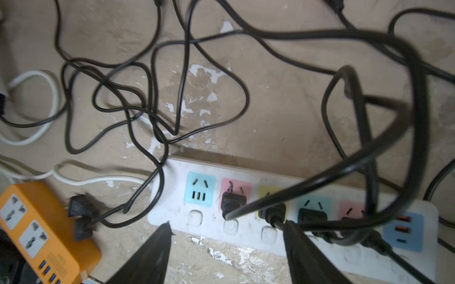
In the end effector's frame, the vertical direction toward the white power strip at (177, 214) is down.
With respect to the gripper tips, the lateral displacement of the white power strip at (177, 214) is 6 cm left.
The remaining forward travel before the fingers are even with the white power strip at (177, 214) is 7 cm.
